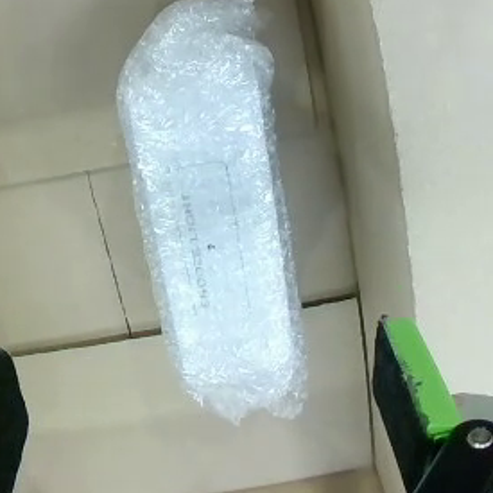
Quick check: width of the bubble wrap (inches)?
2.2 inches
